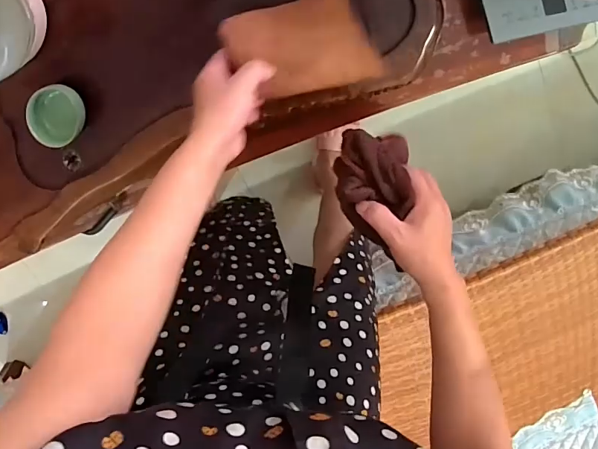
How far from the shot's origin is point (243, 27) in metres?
0.414

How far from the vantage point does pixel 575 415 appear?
943 millimetres

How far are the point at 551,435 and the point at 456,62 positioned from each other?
3.181 ft

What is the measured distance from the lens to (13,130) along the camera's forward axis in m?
0.531

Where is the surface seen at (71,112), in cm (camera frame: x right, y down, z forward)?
(-27.7, -13.8, 49.6)

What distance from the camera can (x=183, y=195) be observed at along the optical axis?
364 mm

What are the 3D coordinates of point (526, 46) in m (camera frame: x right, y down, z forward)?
(0.310, -0.238, 0.528)

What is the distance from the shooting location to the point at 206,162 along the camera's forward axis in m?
0.377

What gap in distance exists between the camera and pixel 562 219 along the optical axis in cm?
82.7

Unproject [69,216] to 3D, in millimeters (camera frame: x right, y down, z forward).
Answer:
(-330, -12, 599)

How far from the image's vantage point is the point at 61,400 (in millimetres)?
238

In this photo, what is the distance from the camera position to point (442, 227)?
432 mm

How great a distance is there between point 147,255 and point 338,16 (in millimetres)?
317

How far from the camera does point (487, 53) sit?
1.752 ft
